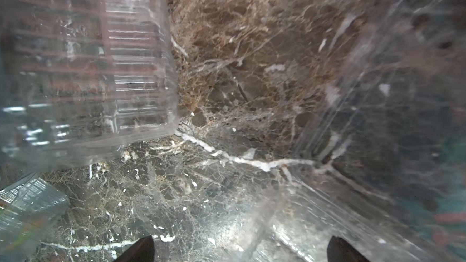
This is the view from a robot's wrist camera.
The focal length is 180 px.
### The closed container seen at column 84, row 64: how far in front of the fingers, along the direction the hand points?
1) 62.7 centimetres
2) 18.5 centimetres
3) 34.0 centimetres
2

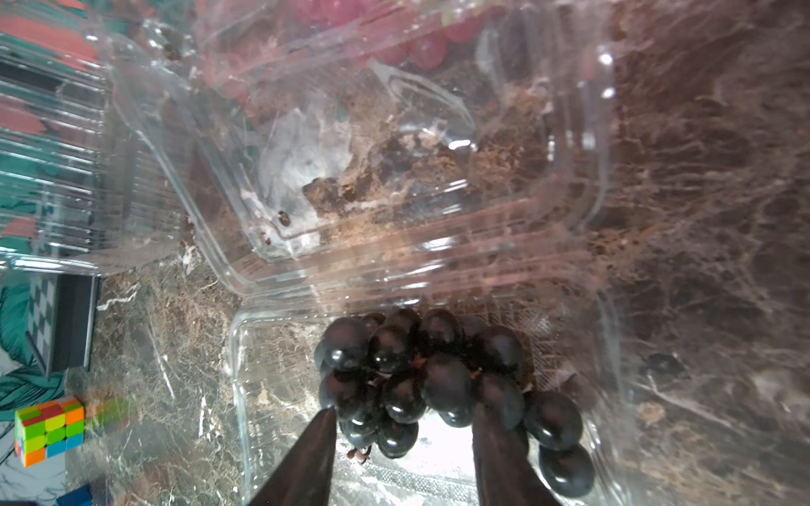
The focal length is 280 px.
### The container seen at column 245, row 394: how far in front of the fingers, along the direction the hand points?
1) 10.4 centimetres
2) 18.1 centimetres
1

